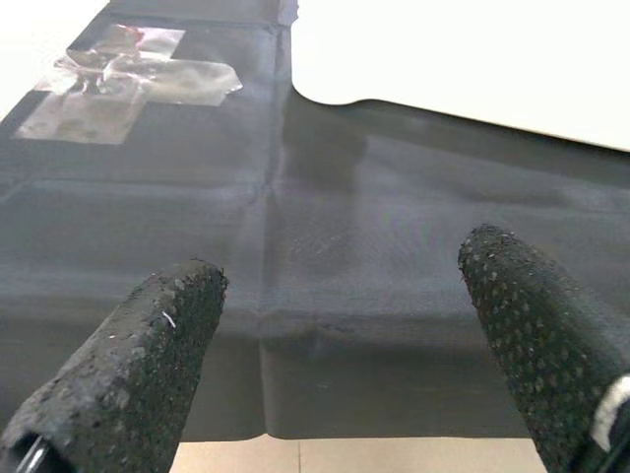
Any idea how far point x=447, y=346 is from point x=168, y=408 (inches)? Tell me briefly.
It comes to 5.4 inches.

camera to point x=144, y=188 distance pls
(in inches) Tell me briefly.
Its depth is about 8.1 inches.

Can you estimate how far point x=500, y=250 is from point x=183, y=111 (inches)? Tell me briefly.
8.6 inches

